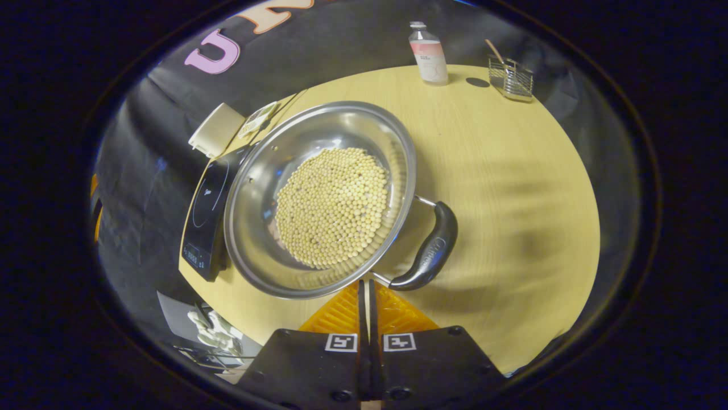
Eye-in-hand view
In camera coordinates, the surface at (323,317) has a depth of 9 cm.
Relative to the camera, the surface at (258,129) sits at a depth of 45 cm.
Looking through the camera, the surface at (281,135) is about 25 cm away.
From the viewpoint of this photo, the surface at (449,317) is 15 cm away.
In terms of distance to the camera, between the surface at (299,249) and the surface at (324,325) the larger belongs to the surface at (299,249).
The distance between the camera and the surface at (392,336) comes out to 6 cm.
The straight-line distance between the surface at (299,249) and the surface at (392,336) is 20 cm.
